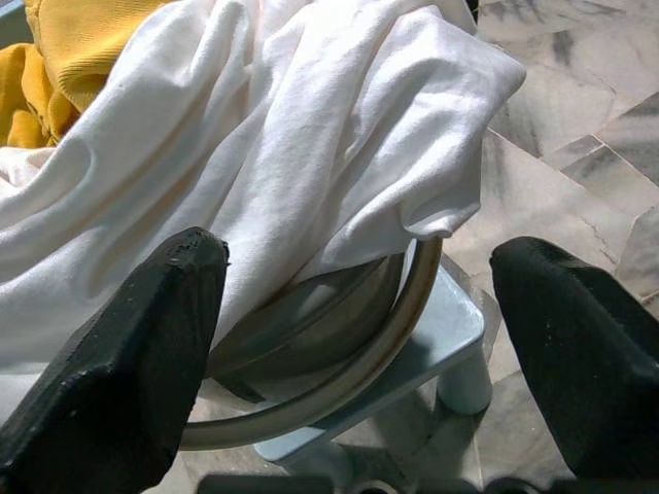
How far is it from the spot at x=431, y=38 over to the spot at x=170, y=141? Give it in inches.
Approx. 4.3 in.
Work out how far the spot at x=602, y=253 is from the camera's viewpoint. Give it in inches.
Approx. 28.7 in.
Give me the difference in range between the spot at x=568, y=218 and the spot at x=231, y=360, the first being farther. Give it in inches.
Approx. 23.8 in.
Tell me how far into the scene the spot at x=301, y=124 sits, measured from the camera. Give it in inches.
Approx. 6.0 in.
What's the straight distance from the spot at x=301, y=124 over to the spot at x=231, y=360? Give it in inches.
Approx. 3.9 in.
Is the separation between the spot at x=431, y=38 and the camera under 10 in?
Yes.
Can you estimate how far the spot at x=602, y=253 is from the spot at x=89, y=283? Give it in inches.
Approx. 32.0 in.
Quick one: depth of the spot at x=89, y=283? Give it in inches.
Approx. 5.8 in.
